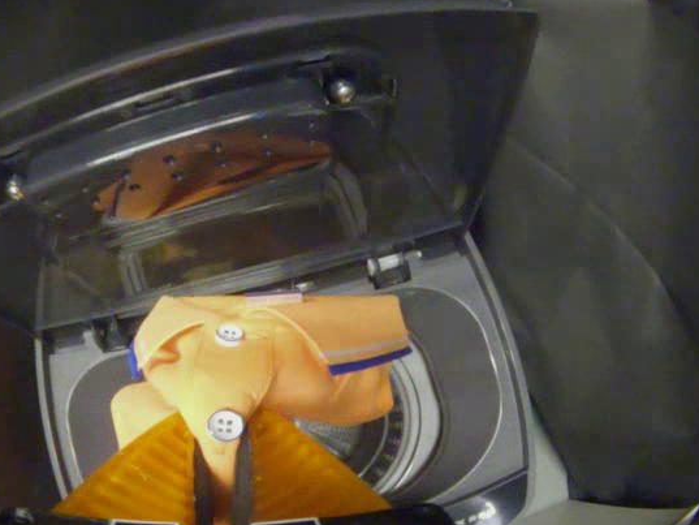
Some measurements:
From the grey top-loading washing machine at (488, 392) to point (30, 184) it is 32 cm.
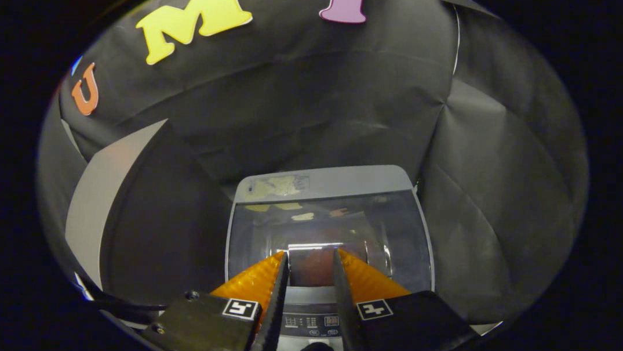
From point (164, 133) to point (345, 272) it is 31 cm.
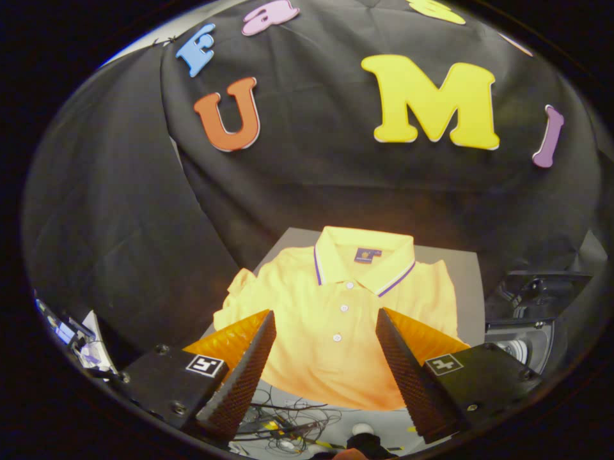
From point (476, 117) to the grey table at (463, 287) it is 51 cm.
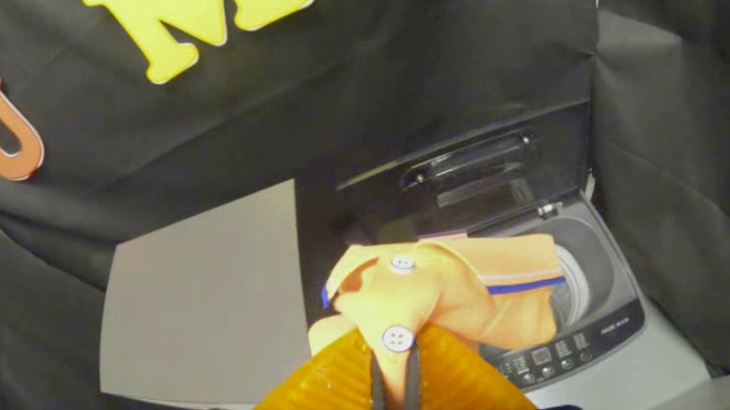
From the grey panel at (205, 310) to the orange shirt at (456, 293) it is 35 cm.
